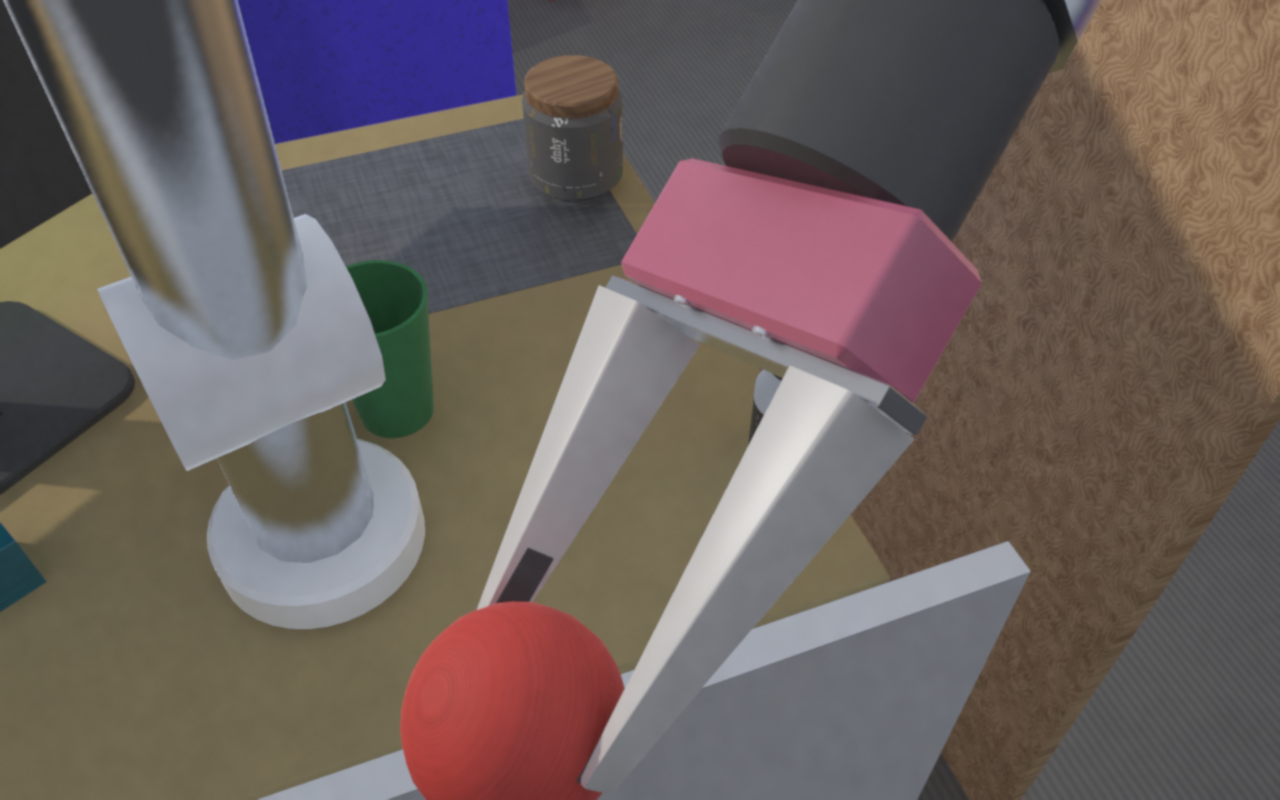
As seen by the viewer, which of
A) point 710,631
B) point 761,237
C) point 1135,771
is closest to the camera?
point 710,631

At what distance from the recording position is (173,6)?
1.207 feet

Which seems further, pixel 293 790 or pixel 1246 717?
pixel 1246 717

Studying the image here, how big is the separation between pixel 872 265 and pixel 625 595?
0.455 metres

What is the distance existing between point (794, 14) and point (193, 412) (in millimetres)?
358

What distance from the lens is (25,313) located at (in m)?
0.833

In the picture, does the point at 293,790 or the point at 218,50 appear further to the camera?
the point at 293,790

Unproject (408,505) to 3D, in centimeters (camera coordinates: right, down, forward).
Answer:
(-14.8, 6.7, 67.7)

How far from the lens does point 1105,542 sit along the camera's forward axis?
34.87 inches

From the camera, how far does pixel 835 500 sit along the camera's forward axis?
25.8 cm

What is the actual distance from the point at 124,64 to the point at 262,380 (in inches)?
7.24

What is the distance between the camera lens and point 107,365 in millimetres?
795

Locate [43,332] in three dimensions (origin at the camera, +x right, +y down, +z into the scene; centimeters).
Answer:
(-46.1, -5.2, 81.9)

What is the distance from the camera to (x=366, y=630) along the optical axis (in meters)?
0.656

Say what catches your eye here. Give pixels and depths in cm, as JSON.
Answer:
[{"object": "cup", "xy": [398, 346], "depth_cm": 68.8}]

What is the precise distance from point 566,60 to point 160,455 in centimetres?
46.3

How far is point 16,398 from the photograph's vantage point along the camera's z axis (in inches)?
30.42

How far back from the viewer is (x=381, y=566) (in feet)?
2.127
